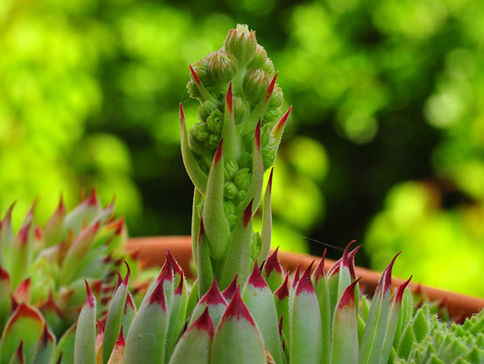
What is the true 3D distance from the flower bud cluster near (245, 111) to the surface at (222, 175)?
0.6in
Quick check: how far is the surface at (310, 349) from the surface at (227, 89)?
2.2in
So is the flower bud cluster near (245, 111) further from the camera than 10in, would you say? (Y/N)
N
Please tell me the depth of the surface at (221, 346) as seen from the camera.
7.8in
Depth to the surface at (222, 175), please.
8.5in
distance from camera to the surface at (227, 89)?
8.7in
